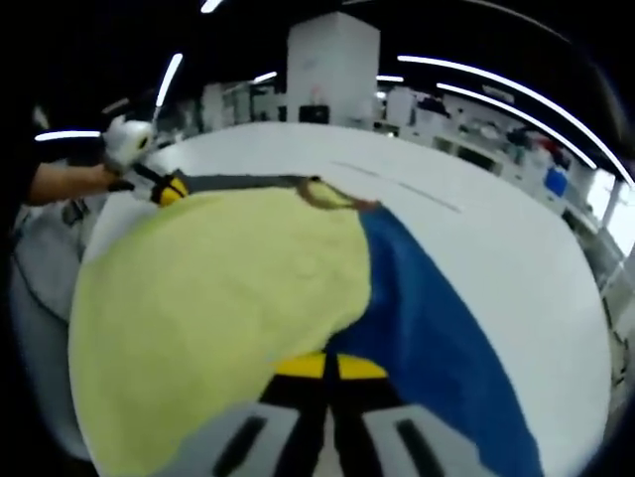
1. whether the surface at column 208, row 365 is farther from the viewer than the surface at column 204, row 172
no
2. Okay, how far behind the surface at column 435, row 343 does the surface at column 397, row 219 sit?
117 mm
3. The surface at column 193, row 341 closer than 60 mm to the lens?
no
